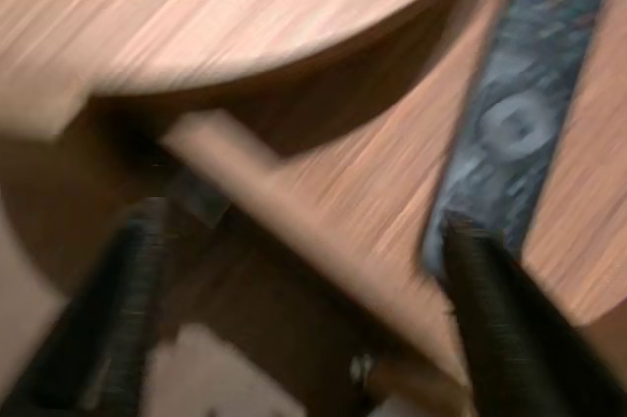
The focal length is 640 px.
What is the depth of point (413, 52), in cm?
33.3
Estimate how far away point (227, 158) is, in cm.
26.0
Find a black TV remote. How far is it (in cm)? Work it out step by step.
Pixel: (516, 107)
Endpoints: (476, 80), (568, 111)
Span in pixels = √((568 - 476)² + (111 - 80)²) = 97 px
Actual span ≈ 4.8 cm
Distance = focal length · actual span / span in pixels = 640 · 4.8 / 97 = 31.7 cm
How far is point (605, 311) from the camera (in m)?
0.304
